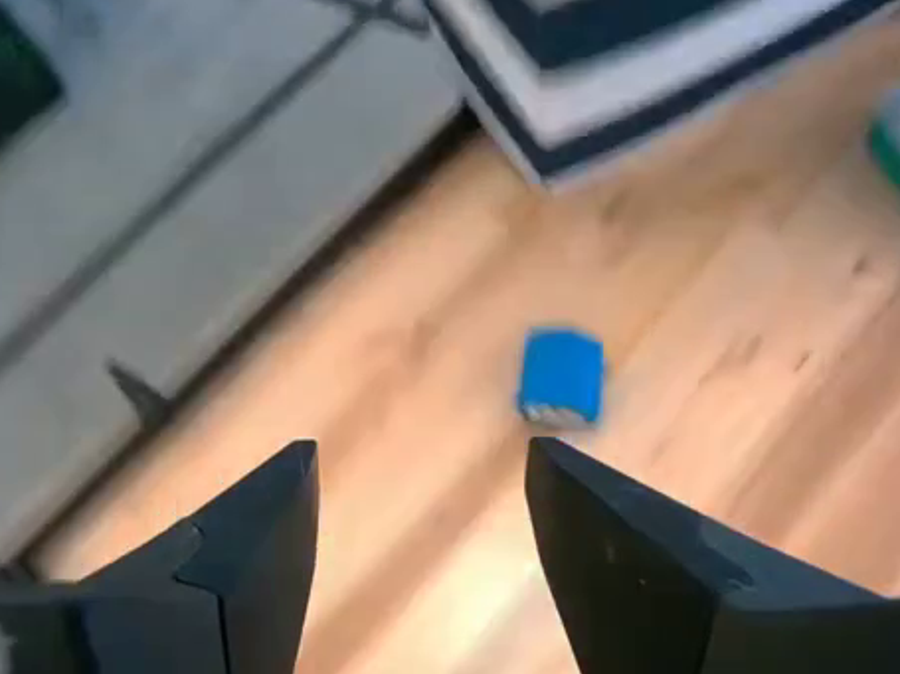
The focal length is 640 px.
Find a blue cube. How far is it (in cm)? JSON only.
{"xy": [562, 376], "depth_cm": 39.1}
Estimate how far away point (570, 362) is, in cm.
39.4
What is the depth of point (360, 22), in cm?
220.8
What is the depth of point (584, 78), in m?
0.35
